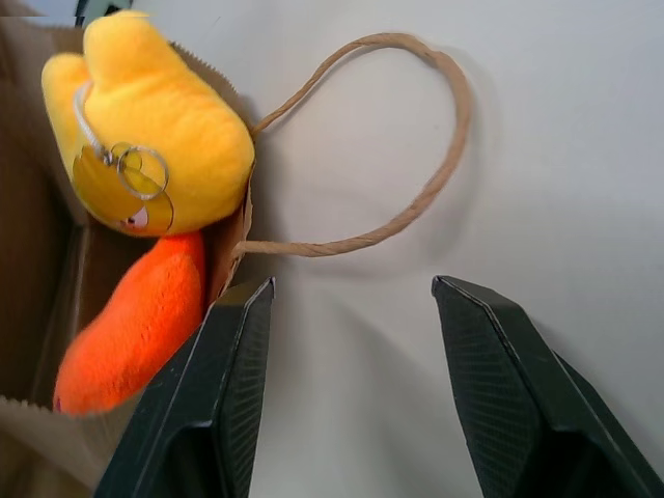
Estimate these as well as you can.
Which sits in front relative to the camera, the spot at pixel x=64, y=374 or the spot at pixel x=575, y=377?
=> Looking at the spot at pixel x=64, y=374 and the spot at pixel x=575, y=377, what sits nearer the lens is the spot at pixel x=575, y=377.
is the camera less than 40 centimeters away from the spot at pixel x=264, y=116
True or false?
=> true
As seen in the photo, which lies farther from the camera: the spot at pixel x=503, y=144 or the spot at pixel x=509, y=462?
=> Comparing the spot at pixel x=509, y=462 and the spot at pixel x=503, y=144, the more distant object is the spot at pixel x=503, y=144.
What distance is the spot at pixel x=140, y=198 from the camera at? A rough figure will do.
=> From where the picture was taken, the spot at pixel x=140, y=198 is about 17 centimeters away.
The spot at pixel x=604, y=310 — depth? A rough figure will do.
=> By my estimate, the spot at pixel x=604, y=310 is 9 centimeters from the camera.
Please estimate how far the spot at pixel x=604, y=310 lies from the spot at pixel x=509, y=462. A rough figure will do.
=> The straight-line distance between the spot at pixel x=604, y=310 and the spot at pixel x=509, y=462 is 5 centimeters.
Estimate, in the real 3D scene, the distance from the spot at pixel x=503, y=144 to the spot at pixel x=575, y=377. A rough figure will do.
=> The spot at pixel x=503, y=144 and the spot at pixel x=575, y=377 sit about 8 centimeters from each other.
